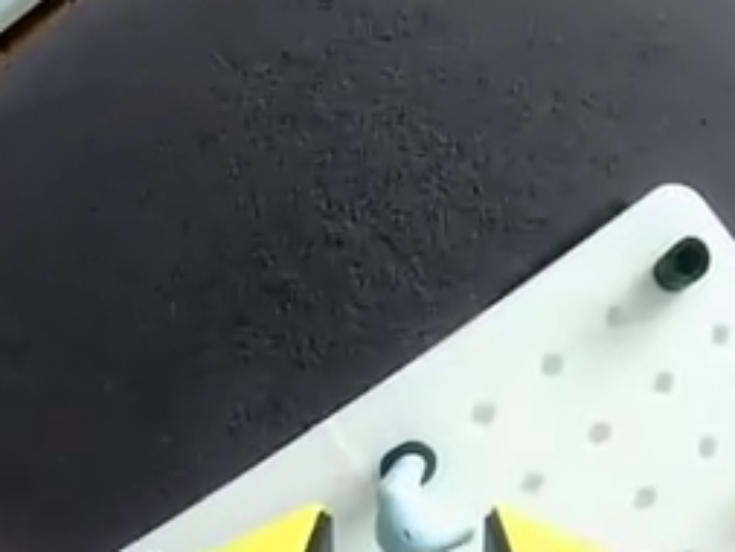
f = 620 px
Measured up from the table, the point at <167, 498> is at zero centimetres.
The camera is fifteen centimetres above the table.
